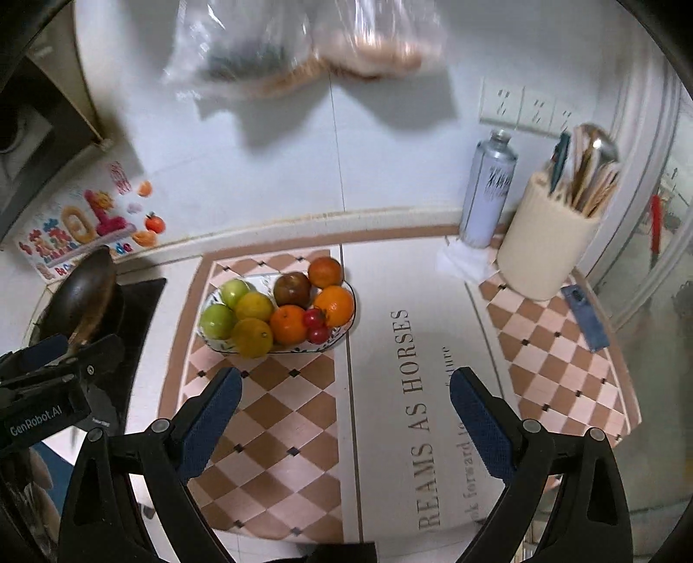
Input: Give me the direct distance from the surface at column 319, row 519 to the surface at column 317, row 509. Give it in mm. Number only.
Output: 15
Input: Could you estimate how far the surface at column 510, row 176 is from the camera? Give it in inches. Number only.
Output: 14.6
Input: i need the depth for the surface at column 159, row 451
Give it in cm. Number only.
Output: 5.4
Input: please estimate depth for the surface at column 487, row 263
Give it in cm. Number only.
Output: 47.6
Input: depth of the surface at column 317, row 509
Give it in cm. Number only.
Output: 25.9
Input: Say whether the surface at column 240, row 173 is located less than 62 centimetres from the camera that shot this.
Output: yes
